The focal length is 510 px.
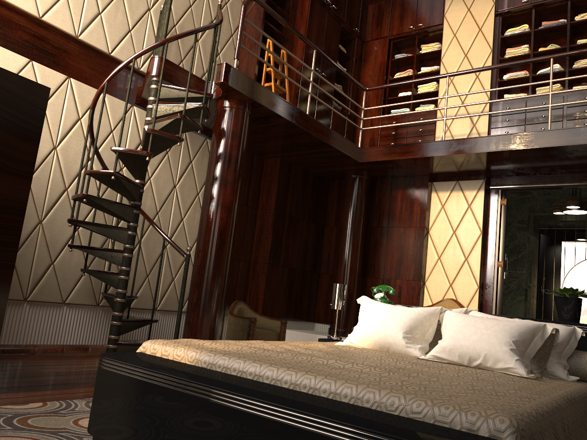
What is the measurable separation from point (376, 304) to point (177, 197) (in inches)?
106

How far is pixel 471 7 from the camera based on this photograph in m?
6.03

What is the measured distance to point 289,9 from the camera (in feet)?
19.9

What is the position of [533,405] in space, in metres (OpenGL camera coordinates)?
(0.71, -0.55, -1.50)

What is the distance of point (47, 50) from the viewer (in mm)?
3987

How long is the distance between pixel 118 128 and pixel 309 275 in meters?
2.93

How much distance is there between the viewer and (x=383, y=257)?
596 cm

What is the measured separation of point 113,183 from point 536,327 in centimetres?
283

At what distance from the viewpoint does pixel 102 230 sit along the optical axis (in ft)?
12.2

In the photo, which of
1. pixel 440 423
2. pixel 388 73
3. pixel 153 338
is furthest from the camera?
pixel 388 73

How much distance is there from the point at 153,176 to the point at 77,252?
101 cm

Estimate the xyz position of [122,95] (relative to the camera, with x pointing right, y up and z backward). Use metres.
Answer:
(-1.52, 1.11, -4.53)

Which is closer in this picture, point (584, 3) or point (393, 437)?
point (393, 437)

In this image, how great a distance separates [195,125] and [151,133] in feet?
1.22

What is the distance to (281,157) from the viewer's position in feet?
19.1

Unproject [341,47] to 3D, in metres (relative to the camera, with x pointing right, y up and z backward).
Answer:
(0.63, 2.25, -6.63)

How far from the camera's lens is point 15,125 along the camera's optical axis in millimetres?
2522

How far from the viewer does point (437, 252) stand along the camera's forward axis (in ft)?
18.7

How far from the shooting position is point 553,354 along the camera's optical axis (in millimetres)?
2546

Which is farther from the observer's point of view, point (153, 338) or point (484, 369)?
point (153, 338)

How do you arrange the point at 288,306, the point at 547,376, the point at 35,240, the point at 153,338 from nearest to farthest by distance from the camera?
the point at 547,376 → the point at 35,240 → the point at 153,338 → the point at 288,306

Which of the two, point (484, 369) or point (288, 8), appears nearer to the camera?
point (484, 369)

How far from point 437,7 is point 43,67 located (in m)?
4.71
